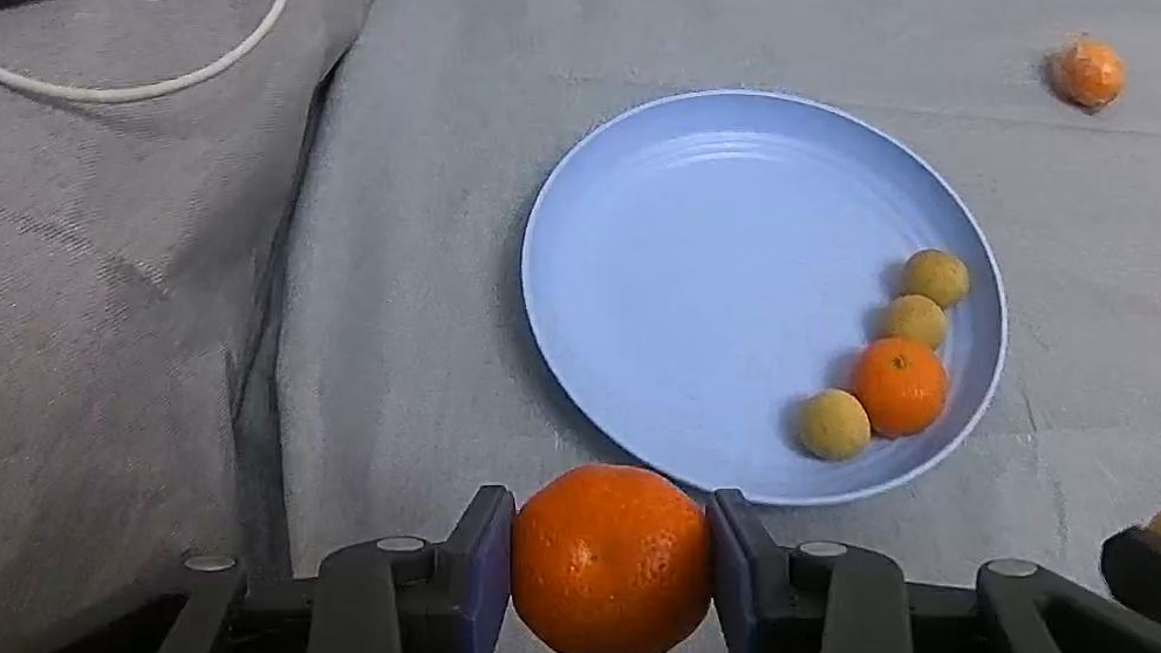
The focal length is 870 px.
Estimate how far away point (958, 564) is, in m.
0.300
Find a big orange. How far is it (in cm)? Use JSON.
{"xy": [612, 562], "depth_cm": 12.4}
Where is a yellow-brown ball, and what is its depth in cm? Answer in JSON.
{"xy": [834, 424], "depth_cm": 30.7}
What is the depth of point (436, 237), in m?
0.364
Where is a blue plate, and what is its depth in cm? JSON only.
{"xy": [676, 243], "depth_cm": 36.6}
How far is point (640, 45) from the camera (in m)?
0.446
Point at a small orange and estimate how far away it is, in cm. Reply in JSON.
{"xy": [899, 386], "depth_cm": 30.9}
